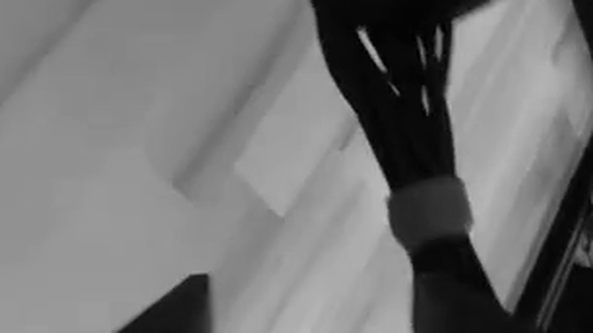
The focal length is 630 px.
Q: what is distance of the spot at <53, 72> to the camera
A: 22.4 centimetres from the camera.
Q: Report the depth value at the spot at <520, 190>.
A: 48.3 centimetres.
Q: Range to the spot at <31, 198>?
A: It's 22.2 centimetres away.
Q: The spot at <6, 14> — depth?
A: I'd estimate 21.1 centimetres.
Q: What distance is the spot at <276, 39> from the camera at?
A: 29.8 centimetres or so.
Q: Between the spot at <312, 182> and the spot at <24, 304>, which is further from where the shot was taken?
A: That would be the spot at <312, 182>.
